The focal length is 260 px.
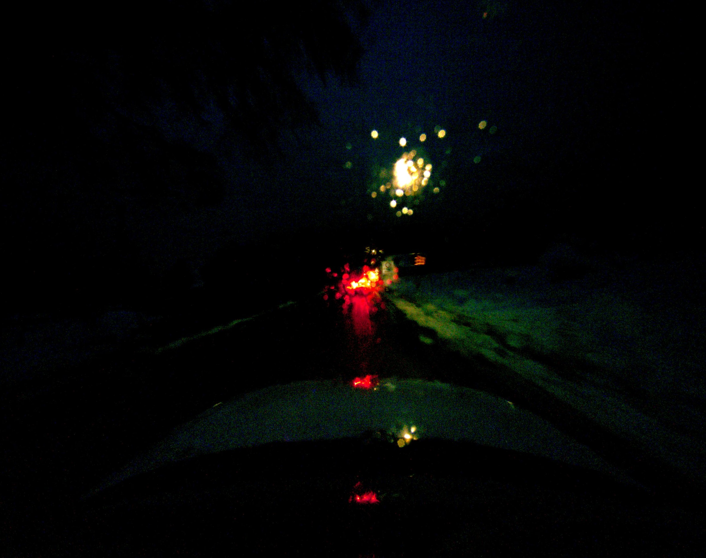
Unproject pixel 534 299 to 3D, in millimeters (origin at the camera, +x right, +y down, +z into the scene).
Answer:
(9488, 1164, 14207)

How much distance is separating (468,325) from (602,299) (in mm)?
8748

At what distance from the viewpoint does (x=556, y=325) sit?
865 cm

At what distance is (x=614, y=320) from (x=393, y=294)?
1605 cm

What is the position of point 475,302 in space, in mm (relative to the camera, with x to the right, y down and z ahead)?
(7181, 1476, 16161)

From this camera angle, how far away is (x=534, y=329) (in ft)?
26.6

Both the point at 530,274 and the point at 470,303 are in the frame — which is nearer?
the point at 470,303

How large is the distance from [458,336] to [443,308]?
6.90 m

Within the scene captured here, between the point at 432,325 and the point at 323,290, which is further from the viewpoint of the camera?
the point at 323,290

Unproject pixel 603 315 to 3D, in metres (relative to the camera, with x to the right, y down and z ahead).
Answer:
(8.49, 1.30, 9.12)

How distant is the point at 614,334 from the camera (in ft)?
22.7

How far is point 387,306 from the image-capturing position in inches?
1139

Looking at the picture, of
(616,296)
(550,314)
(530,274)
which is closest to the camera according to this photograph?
(550,314)

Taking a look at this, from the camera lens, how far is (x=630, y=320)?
8138 mm

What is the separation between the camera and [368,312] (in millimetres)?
12241

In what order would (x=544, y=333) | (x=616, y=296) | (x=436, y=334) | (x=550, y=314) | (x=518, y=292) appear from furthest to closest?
(x=518, y=292), (x=616, y=296), (x=550, y=314), (x=544, y=333), (x=436, y=334)

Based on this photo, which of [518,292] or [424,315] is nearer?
[424,315]

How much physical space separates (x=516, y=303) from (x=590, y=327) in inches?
230

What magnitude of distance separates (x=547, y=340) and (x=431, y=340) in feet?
10.8

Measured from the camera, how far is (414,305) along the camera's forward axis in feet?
45.7

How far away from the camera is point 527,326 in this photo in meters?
8.61

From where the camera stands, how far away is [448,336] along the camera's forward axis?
22.3 ft

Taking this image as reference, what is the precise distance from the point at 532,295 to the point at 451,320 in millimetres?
10180
